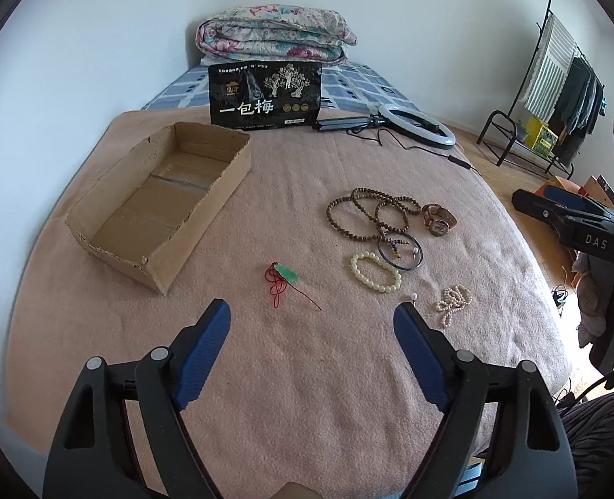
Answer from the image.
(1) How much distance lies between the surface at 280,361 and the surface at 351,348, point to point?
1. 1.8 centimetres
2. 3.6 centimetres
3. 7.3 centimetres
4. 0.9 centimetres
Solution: 3
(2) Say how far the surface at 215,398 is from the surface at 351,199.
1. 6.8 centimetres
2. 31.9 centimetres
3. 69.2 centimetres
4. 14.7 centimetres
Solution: 2
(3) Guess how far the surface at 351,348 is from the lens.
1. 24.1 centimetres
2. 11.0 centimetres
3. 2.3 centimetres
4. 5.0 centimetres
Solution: 1
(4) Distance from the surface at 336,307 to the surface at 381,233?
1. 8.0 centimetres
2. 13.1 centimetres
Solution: 2
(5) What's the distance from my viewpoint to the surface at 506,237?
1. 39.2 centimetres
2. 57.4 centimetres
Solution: 1
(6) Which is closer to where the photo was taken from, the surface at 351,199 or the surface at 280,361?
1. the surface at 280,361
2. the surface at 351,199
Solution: 1
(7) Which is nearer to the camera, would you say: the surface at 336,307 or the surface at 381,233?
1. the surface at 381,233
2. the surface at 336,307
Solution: 2
